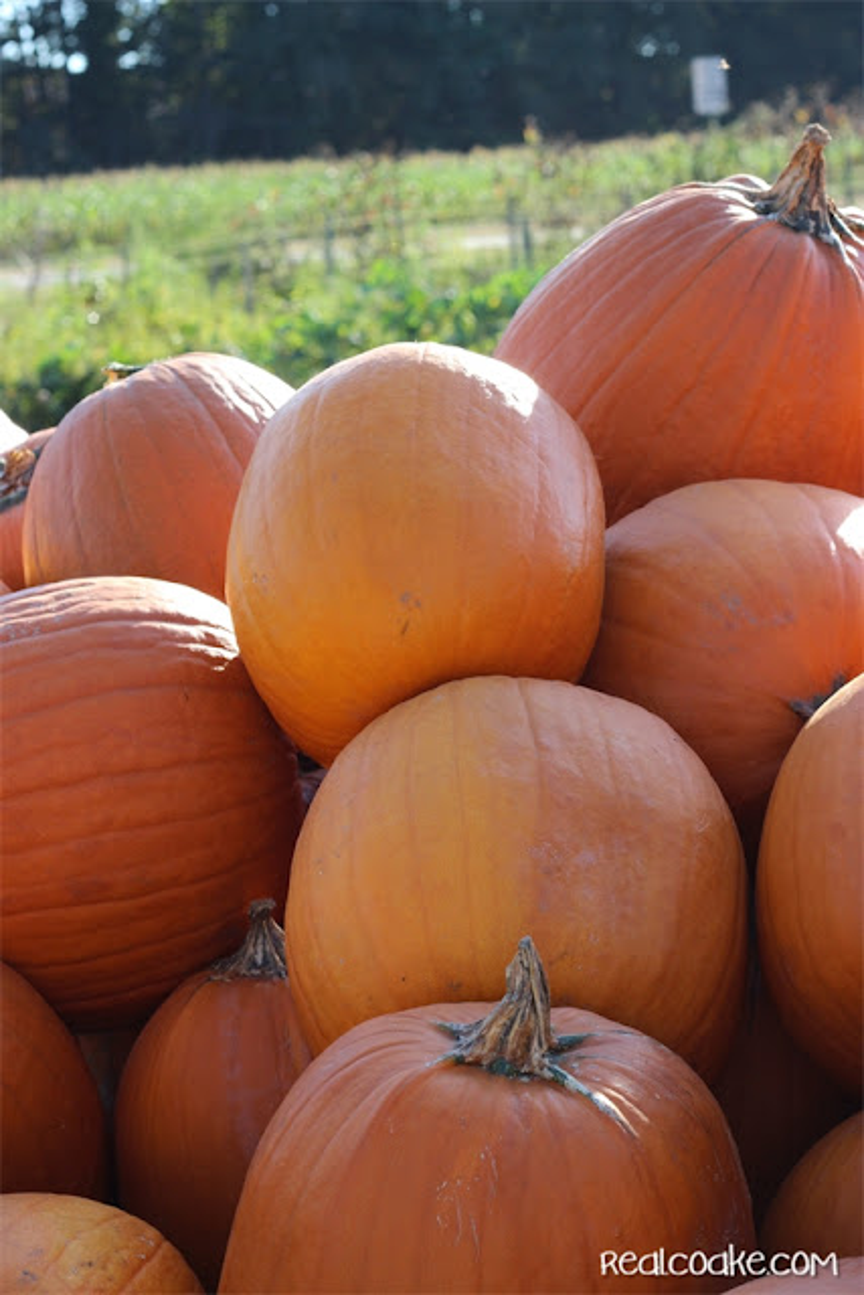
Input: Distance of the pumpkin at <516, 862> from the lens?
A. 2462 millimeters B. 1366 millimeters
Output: B
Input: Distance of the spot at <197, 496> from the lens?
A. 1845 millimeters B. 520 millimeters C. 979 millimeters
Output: A
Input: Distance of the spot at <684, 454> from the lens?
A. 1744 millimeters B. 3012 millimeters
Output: A
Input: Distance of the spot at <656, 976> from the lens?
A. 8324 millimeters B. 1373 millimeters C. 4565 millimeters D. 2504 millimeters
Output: B
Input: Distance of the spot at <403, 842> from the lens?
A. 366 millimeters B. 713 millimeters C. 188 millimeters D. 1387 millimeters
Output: D
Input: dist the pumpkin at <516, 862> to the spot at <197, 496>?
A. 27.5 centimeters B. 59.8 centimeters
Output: B
